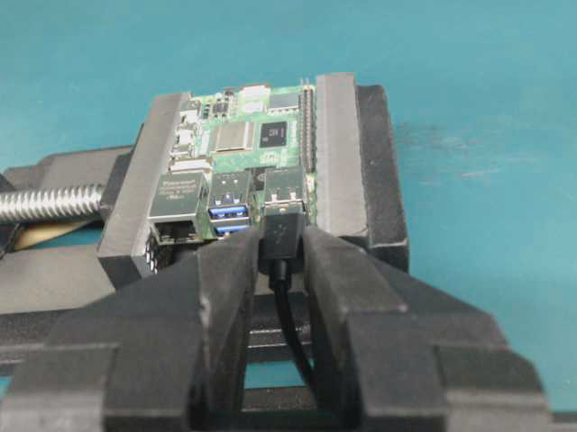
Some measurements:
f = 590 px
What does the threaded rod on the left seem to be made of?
Shiny metal
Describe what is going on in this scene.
A small green circuit board is clamped between the jaws of a vise on a blue-green surface. The dark fingers of a gripper reach in from the bottom and hold a black plug with a cable at one of the board's ports.
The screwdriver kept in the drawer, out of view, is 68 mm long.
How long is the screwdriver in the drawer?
The screwdriver in the drawer is 68 mm long.
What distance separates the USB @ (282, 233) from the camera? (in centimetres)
The camera's distance to the USB @ (282, 233) comes out to 16.6 cm.
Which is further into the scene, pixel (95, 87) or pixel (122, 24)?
Of the pair pixel (95, 87) and pixel (122, 24), the one farther out is pixel (122, 24).
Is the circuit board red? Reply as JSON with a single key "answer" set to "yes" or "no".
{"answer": "no"}
